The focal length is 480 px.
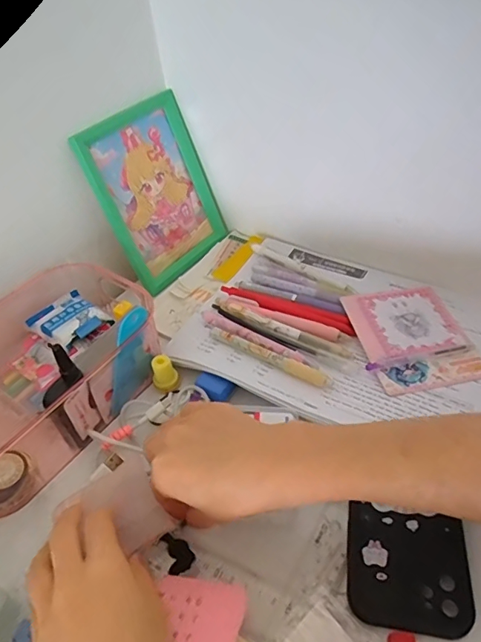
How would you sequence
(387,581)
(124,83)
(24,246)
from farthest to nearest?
(124,83)
(24,246)
(387,581)

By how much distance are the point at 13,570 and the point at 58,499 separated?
0.057m

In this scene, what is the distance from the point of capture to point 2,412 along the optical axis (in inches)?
16.66

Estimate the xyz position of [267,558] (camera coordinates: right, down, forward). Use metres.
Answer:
(0.019, 0.164, 0.331)

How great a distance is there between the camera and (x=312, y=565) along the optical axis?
1.068 feet

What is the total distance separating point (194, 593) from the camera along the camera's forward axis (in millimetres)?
296

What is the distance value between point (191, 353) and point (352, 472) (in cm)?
21.9

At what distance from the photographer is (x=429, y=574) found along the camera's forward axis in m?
0.304

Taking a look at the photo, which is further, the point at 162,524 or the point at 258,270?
the point at 258,270

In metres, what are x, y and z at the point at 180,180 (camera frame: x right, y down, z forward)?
(-0.070, -0.162, 0.553)

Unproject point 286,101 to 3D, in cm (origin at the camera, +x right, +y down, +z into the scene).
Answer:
(4.8, -22.7, 49.3)

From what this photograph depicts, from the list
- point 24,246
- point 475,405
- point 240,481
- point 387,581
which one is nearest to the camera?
point 240,481

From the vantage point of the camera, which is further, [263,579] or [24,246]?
[24,246]

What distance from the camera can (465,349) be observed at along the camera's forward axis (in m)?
0.425

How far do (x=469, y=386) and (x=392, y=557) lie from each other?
16.1 centimetres

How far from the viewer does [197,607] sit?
0.287 m

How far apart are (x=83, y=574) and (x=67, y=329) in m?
0.234

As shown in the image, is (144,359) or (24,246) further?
(24,246)

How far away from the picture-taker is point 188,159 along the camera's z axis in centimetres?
55.2

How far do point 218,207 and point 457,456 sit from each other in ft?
1.392

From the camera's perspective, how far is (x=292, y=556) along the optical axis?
0.331 m

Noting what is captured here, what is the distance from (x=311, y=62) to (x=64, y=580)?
45.4 centimetres

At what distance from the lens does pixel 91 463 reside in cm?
39.9
